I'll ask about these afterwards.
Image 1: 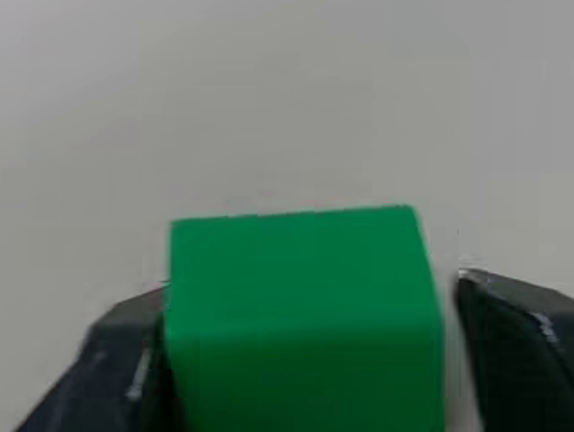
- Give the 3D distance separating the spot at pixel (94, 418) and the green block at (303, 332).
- ~2.3 cm
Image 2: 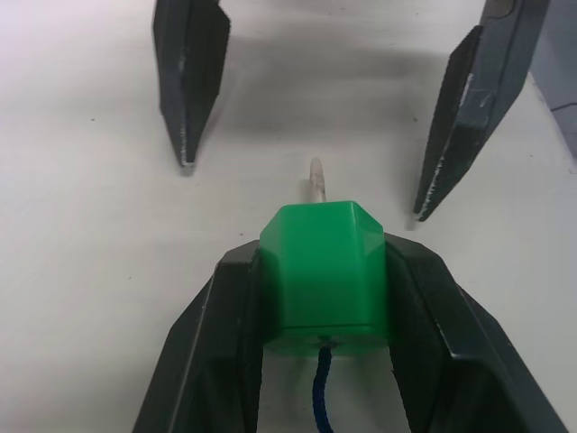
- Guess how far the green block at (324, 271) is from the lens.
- ~7.4 cm
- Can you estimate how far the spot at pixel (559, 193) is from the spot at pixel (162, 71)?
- ~12.9 cm
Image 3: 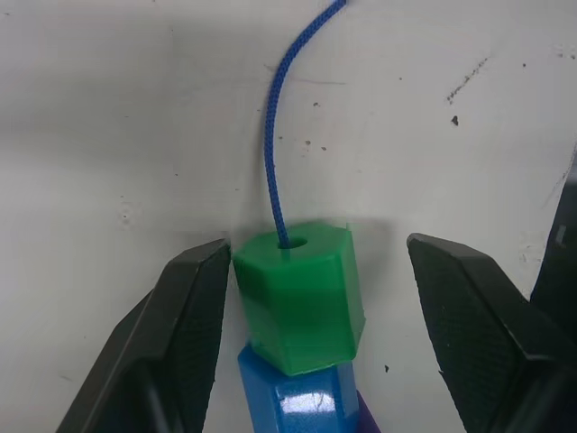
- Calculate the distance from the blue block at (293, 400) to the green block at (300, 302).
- ~2.9 cm
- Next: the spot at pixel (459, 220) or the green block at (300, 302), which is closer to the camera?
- The green block at (300, 302)
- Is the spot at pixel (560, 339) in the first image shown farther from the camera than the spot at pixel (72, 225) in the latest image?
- No
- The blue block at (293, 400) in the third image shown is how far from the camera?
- ~9.0 cm
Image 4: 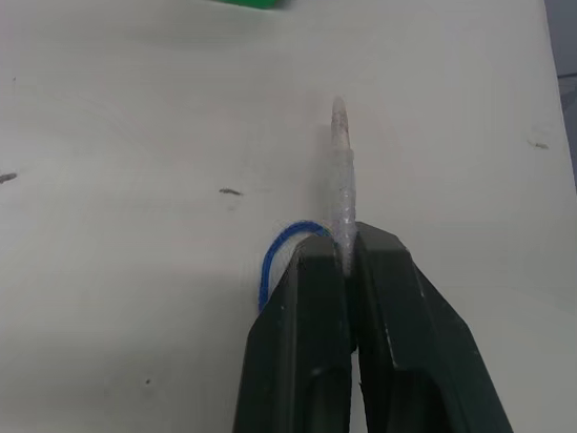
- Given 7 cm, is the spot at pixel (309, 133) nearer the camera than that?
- No
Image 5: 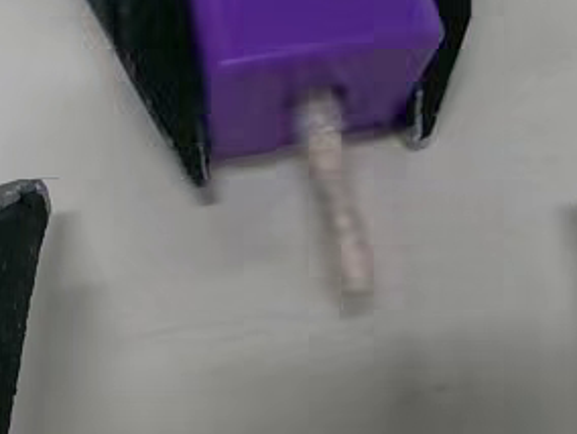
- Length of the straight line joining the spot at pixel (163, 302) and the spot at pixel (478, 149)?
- ~4.9 cm
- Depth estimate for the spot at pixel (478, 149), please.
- ~11.4 cm
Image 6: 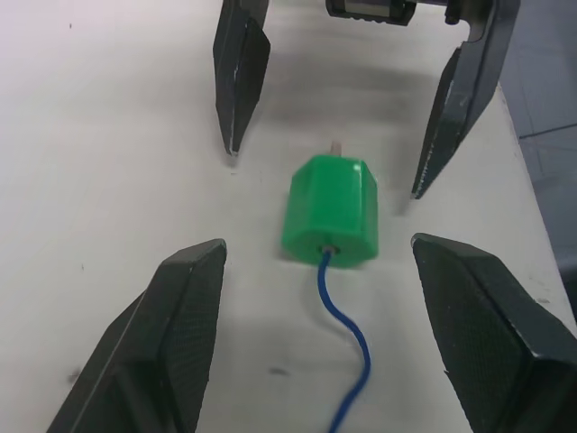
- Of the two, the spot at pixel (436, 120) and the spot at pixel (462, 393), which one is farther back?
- The spot at pixel (436, 120)
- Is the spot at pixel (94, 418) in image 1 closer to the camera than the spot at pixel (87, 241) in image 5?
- Yes
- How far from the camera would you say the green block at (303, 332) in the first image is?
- ~7.4 cm
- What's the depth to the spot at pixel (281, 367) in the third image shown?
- ~8.8 cm
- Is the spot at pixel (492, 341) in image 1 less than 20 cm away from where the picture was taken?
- Yes
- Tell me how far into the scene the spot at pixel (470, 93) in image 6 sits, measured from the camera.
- ~11.6 cm
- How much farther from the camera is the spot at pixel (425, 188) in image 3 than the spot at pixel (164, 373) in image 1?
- 3.3 cm
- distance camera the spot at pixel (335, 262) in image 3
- ~8.1 cm
